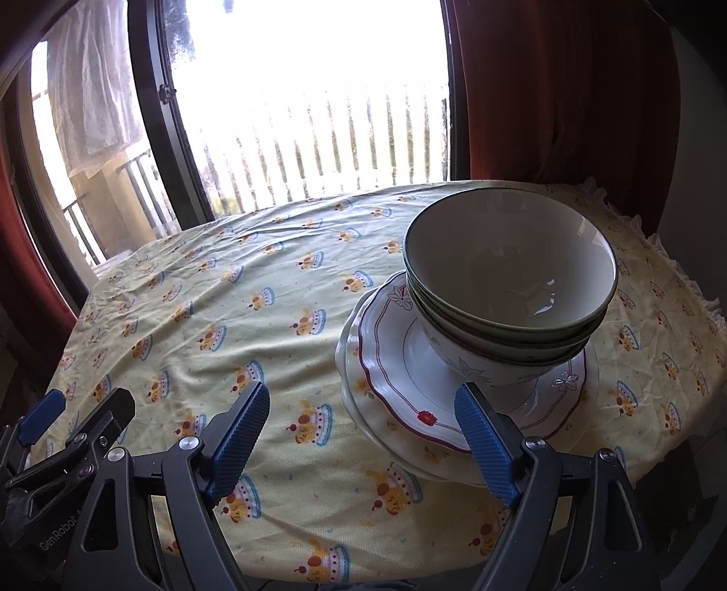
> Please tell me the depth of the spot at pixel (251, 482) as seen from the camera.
17.4 centimeters
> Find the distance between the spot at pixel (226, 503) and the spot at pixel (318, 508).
7.6 centimeters
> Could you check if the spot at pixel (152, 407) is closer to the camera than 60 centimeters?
yes
